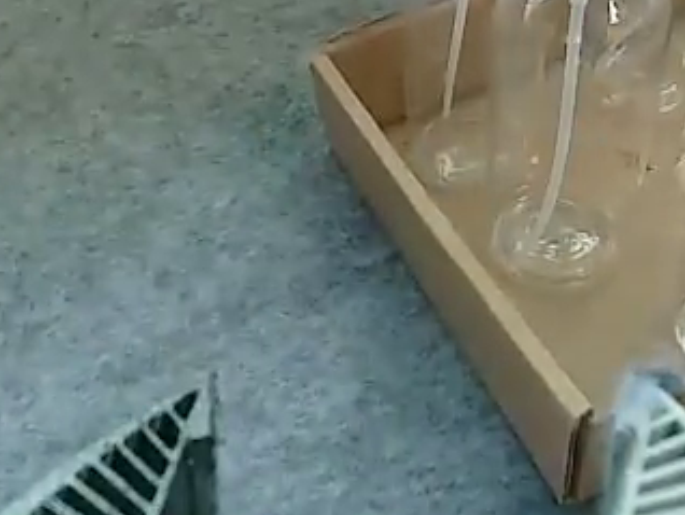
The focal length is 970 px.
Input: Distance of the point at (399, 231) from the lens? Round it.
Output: around 29cm
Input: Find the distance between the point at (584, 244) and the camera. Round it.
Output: around 30cm
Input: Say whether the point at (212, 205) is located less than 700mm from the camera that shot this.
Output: yes
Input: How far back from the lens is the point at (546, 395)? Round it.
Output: around 22cm
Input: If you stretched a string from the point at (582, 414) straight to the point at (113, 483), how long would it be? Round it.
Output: around 13cm
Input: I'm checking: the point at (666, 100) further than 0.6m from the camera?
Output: no
